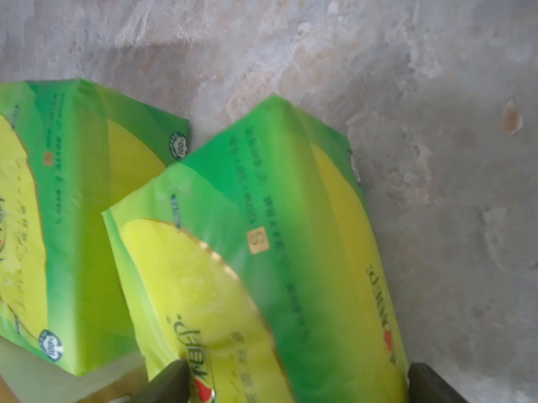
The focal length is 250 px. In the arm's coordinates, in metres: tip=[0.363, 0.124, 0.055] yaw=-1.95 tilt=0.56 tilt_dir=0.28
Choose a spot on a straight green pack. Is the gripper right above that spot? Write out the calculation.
Straight green pack: pixel (67, 143)
Going straight down, the gripper lands at: (298, 372)
Offset right in the picture: about -0.102 m
Offset up in the picture: about 0.086 m
Picture right, in the arm's axes = (cos(yaw), sin(yaw)) = (cos(-1.95), sin(-1.95)) = (-0.370, -0.929)
Picture up, in the arm's axes = (-sin(yaw), cos(yaw)) = (0.929, -0.370)
Move = offset right * picture right + offset up * picture up = -0.102 * (-0.370, -0.929) + 0.086 * (0.929, -0.370) = (0.118, 0.063) m
Goal = tip + move = (0.363, 0.124) + (0.118, 0.063) = (0.481, 0.187) m
Length of the move = sqrt(0.118^2 + 0.063^2) = 0.134 m
Lined up (within 0.02 m)? 0.134 >= 0.02, so no
